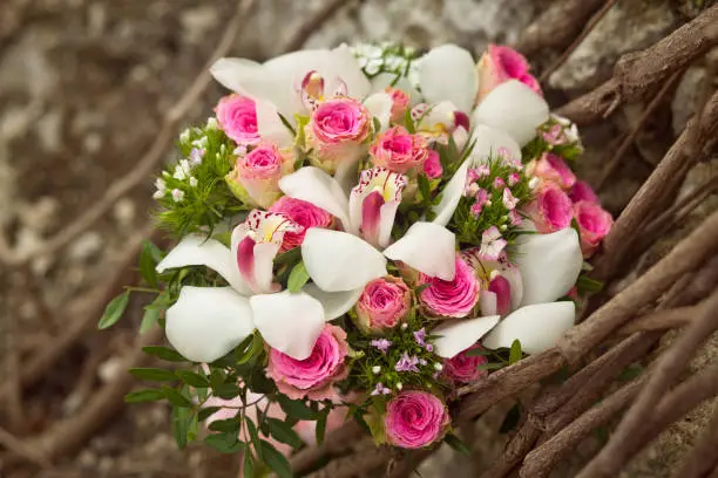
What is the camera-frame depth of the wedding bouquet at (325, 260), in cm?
106.9
